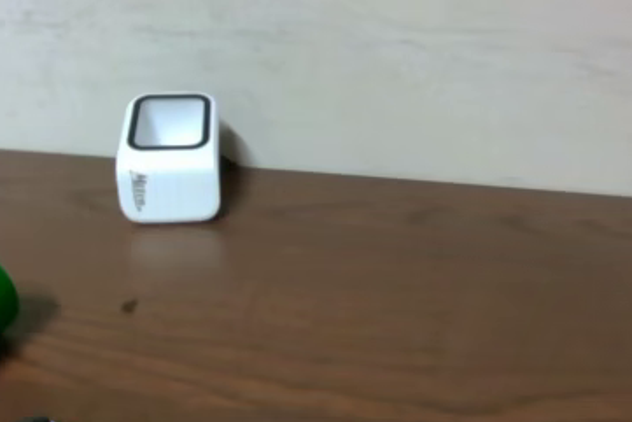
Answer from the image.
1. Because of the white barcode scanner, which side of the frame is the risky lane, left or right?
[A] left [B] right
A
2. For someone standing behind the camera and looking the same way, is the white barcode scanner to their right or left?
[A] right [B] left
B
